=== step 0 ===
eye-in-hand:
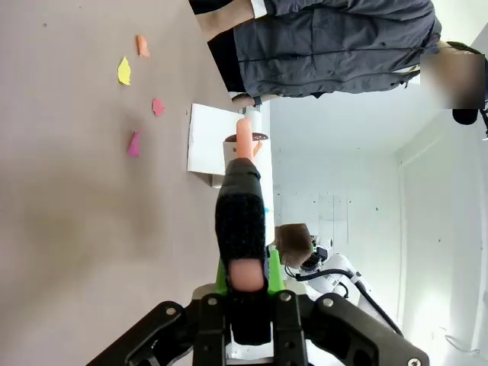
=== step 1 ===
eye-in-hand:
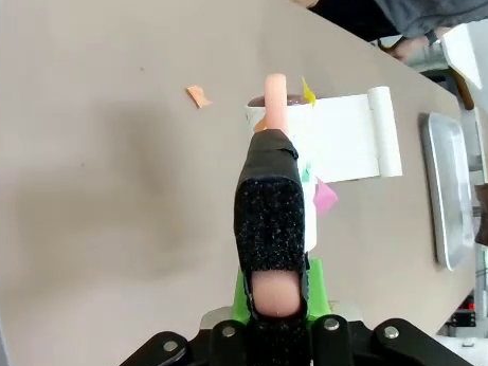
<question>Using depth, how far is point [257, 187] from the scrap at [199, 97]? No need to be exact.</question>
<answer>approx. 26 cm</answer>
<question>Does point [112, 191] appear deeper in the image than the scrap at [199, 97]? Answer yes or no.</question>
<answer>no</answer>
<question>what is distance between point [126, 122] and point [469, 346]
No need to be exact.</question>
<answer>approx. 105 cm</answer>
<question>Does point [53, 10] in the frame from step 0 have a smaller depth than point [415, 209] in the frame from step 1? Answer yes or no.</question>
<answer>yes</answer>
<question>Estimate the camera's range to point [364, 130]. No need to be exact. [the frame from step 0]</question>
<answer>approx. 342 cm</answer>
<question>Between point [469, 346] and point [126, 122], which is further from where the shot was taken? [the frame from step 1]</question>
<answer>point [469, 346]</answer>
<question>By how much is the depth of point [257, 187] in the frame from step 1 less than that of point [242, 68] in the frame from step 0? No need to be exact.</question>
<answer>56 cm</answer>
